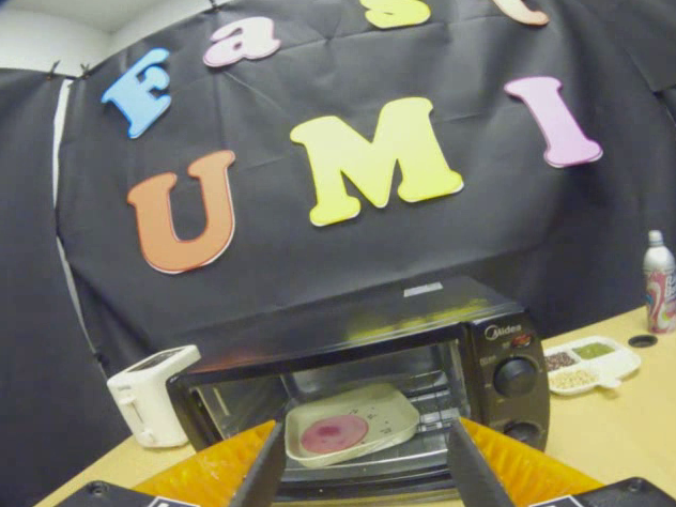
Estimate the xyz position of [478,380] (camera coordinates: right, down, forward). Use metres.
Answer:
(0.113, 0.113, 0.241)

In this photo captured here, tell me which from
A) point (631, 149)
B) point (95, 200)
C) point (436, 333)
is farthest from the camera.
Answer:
point (95, 200)

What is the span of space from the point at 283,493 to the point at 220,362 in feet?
0.58

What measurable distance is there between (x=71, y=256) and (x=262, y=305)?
70.9 centimetres

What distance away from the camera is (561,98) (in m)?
0.67

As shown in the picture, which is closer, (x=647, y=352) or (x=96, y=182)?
(x=647, y=352)

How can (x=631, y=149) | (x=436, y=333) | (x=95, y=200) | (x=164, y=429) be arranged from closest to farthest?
1. (x=436, y=333)
2. (x=164, y=429)
3. (x=631, y=149)
4. (x=95, y=200)

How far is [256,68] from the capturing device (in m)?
0.81

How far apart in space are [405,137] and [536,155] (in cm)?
31.4

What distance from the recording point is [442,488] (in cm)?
23.6

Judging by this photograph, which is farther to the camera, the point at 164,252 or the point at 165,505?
the point at 164,252

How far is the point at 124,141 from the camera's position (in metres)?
0.84

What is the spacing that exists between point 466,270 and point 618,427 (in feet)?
1.66

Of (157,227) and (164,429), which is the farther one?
(157,227)

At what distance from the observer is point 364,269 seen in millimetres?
744

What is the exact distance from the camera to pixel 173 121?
0.82m

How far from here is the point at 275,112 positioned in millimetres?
792

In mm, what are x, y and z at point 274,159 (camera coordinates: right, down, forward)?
(-152, -255, 785)

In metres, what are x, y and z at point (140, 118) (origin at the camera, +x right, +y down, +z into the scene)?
(-0.593, -0.479, 0.833)

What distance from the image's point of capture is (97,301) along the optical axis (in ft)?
2.77

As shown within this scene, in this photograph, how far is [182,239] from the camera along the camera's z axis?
0.80 m

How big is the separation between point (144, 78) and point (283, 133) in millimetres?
597

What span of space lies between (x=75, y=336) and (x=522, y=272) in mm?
1167
